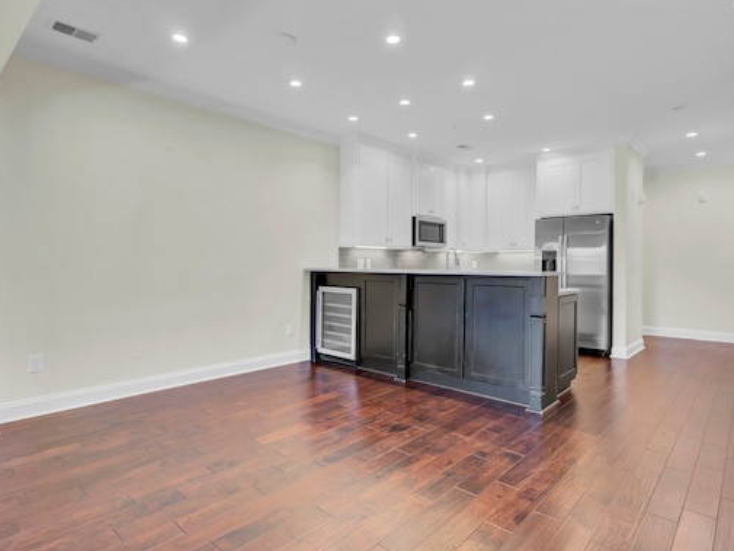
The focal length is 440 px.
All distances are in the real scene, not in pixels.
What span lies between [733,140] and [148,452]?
6.86m

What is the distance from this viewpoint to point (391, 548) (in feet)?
5.73

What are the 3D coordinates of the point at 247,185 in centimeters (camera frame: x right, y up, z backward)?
(-121, 92, -455)

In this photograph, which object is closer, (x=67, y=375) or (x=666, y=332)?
(x=67, y=375)

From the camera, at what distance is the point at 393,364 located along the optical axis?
4.37 meters

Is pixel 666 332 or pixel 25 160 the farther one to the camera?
pixel 666 332

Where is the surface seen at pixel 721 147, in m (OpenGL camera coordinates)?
(4.59, 1.65, -5.63)

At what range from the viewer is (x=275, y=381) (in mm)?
4219

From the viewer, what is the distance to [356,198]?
17.5 ft

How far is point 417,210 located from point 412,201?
6.6 inches

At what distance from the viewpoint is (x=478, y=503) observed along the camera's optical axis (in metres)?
2.06

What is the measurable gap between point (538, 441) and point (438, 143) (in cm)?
396

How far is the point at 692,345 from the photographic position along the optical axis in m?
6.11

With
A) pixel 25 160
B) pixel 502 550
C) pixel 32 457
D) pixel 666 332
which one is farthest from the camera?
pixel 666 332

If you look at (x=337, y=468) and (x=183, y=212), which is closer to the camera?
(x=337, y=468)

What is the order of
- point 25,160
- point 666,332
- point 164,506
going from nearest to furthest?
1. point 164,506
2. point 25,160
3. point 666,332

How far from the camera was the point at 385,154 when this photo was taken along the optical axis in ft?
18.6

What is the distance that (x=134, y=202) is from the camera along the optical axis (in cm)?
376

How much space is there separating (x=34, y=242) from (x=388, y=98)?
307 centimetres

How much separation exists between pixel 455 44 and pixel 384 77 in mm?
746

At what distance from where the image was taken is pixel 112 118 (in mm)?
3638

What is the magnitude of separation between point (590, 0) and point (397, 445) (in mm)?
2854

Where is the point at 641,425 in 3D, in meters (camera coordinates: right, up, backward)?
(1.93, -1.05, -3.09)
